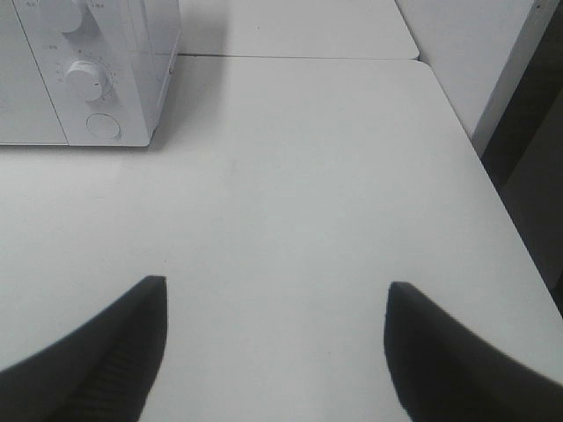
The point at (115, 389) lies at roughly 79 millimetres from the camera.
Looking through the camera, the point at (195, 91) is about 635 millimetres away.
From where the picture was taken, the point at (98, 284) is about 409 millimetres away.
